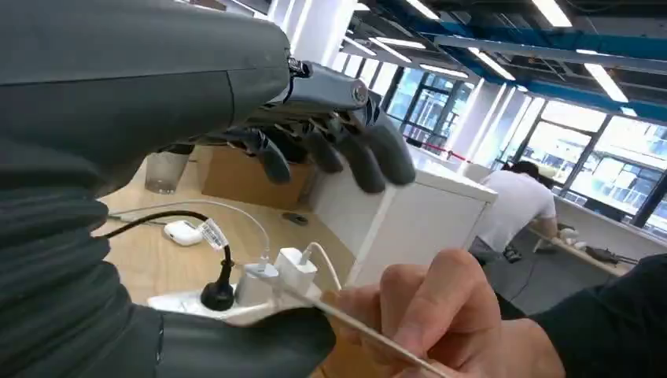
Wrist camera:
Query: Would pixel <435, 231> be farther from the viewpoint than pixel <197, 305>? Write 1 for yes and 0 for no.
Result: 1
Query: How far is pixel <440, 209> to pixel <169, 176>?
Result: approx 0.518 m
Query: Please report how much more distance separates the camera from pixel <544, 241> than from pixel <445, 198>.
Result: 1.693 m.
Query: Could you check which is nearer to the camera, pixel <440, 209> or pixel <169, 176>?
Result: Pixel <440, 209> is closer.
